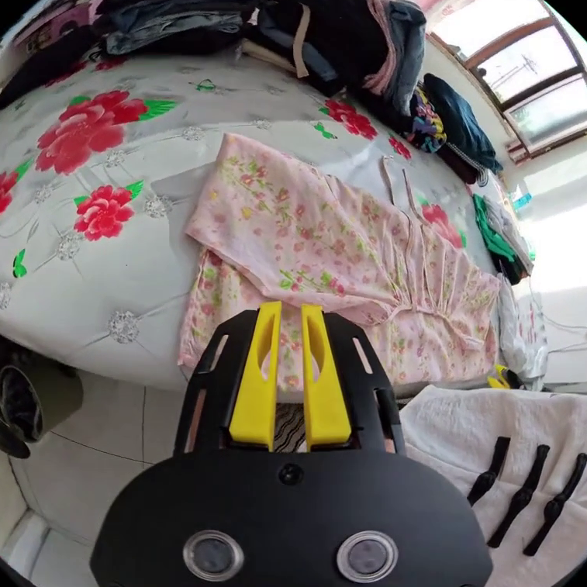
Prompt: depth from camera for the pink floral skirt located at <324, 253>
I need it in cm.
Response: about 26 cm

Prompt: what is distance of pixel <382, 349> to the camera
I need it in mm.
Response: about 275 mm

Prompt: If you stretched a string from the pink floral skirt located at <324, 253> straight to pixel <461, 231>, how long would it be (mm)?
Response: about 508 mm

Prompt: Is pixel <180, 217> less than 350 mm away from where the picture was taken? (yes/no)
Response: yes

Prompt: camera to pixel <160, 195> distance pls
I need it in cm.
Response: about 21 cm

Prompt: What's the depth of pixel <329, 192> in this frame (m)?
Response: about 0.25 m

